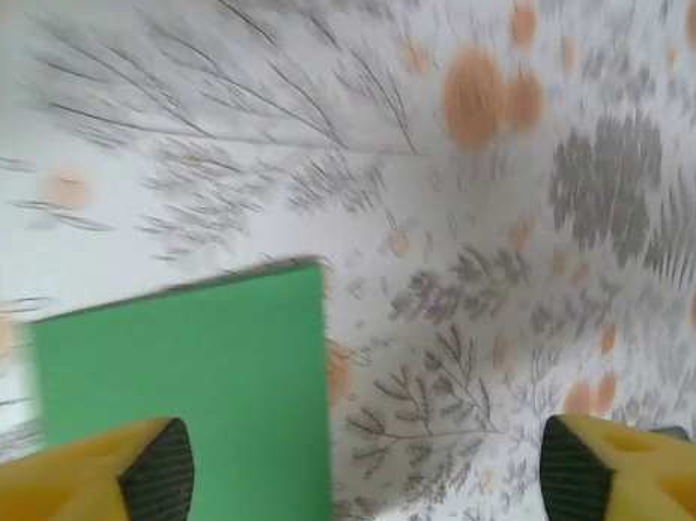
the green paper sheet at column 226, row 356 separation from fingertips (mm): 113
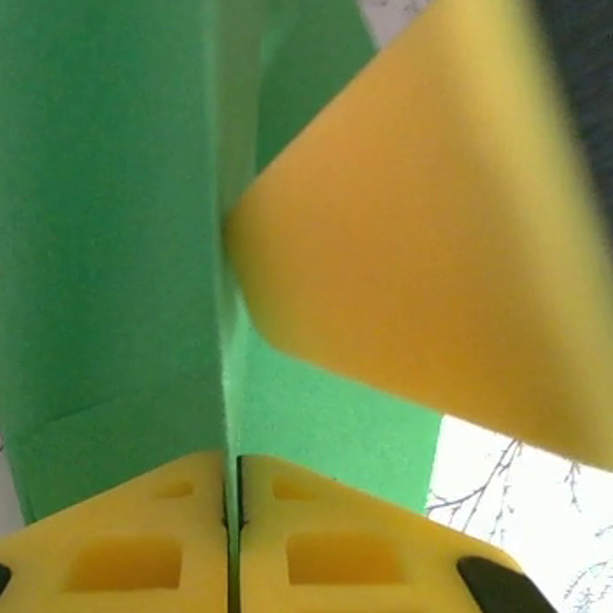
the green sheet at column 121, row 25 separation from fingertips (mm): 84
